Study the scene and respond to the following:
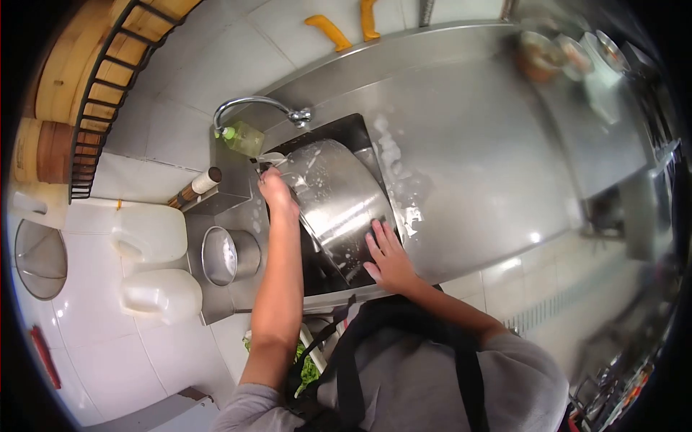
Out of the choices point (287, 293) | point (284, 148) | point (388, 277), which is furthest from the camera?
point (284, 148)

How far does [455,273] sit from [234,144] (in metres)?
0.703

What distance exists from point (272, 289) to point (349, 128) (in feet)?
1.964

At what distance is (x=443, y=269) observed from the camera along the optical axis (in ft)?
1.675

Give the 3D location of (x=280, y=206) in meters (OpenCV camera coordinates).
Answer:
(-0.122, -0.012, 0.373)

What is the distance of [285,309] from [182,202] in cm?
51.0

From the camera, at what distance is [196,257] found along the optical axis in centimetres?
57.5

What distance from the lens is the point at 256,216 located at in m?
0.655

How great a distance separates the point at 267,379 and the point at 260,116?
0.737 m

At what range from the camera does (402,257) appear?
472 mm

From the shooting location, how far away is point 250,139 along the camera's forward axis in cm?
62.0

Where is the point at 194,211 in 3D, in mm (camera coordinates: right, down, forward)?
(-550, -7, 646)

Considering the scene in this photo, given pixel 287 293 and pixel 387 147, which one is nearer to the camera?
pixel 287 293

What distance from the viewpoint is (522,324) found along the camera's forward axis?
42.58 inches

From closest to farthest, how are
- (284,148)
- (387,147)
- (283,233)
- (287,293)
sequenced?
(287,293)
(283,233)
(387,147)
(284,148)

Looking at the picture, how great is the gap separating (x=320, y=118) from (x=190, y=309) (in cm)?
69.1

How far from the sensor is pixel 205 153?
1.772 feet

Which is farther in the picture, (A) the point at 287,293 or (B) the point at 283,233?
(B) the point at 283,233

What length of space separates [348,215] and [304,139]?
0.350 meters

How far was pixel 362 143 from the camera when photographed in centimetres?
82.2

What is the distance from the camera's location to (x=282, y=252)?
13.97 inches

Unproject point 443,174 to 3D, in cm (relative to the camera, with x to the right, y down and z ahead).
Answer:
(22.9, -9.7, 50.9)
